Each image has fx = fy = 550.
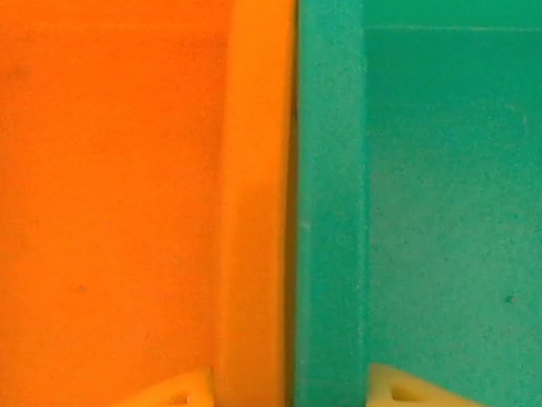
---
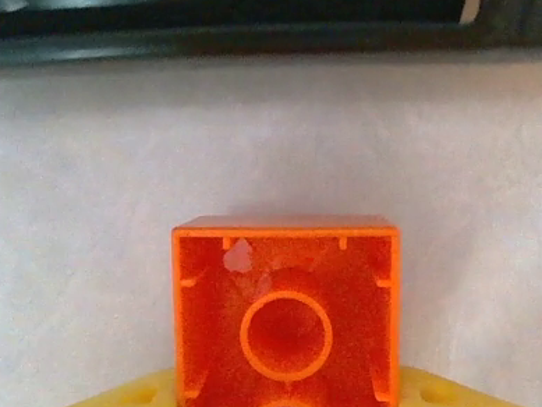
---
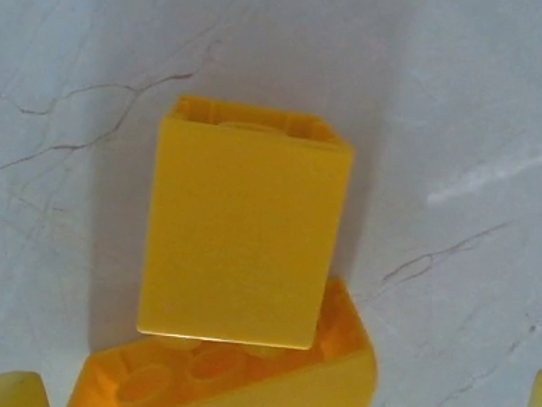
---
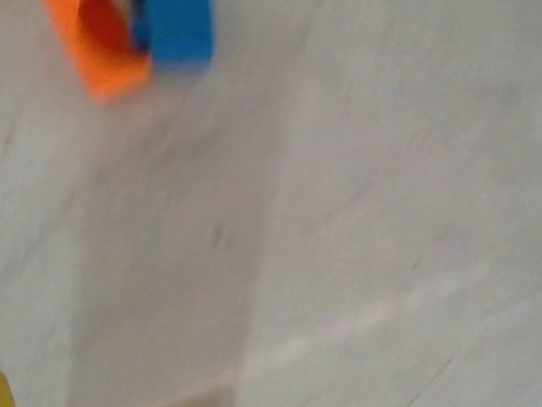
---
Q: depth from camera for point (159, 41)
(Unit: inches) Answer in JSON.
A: {"estimate_in": 6.2}
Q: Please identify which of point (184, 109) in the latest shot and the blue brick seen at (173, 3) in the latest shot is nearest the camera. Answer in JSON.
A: {"estimate": "blue brick seen at (173, 3) in the latest shot"}
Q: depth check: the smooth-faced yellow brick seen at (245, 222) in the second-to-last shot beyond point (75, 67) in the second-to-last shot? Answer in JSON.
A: {"estimate": false}
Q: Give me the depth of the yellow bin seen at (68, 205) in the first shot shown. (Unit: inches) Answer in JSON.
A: {"estimate_in": 6.2}
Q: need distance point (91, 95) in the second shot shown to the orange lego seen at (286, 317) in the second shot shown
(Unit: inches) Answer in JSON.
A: {"estimate_in": 2.3}
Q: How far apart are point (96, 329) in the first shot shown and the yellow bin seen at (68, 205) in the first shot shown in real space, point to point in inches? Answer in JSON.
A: {"estimate_in": 1.4}
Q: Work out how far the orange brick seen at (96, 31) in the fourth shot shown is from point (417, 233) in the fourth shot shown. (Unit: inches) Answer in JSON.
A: {"estimate_in": 5.3}
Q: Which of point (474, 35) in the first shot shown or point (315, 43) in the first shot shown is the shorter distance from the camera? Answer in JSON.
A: {"estimate": "point (315, 43) in the first shot shown"}
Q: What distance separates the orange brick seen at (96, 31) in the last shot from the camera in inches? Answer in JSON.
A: {"estimate_in": 6.2}
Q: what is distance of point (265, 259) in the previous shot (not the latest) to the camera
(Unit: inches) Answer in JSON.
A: {"estimate_in": 3.7}
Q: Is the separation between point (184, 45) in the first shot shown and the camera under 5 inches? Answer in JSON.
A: {"estimate": false}
